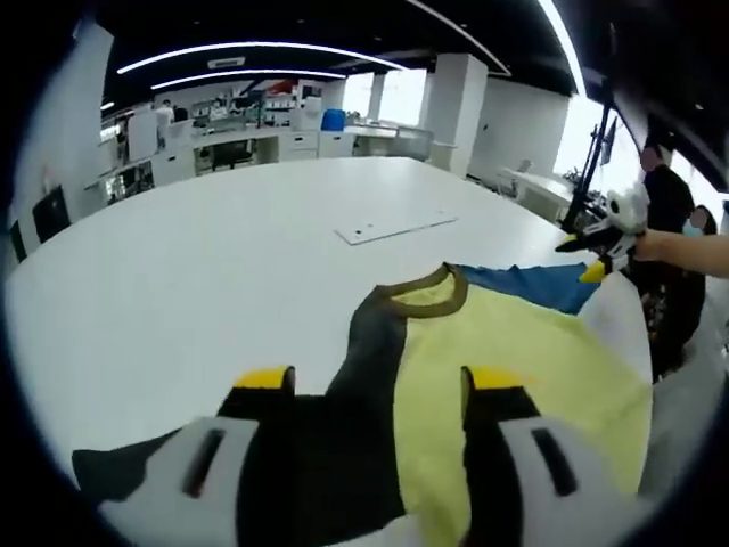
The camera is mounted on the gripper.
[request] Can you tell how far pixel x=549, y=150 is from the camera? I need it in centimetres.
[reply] ~340 centimetres.
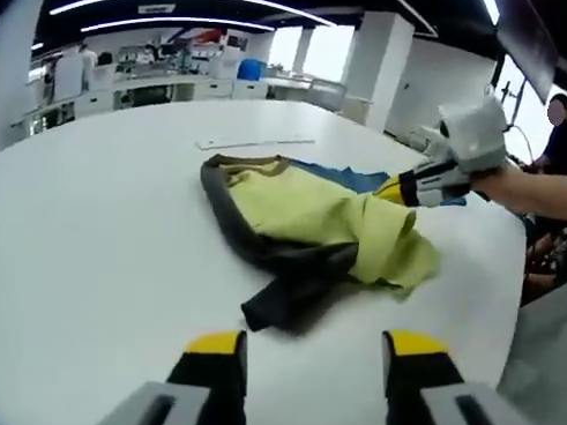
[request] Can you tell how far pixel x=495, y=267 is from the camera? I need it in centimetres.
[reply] ~28 centimetres.
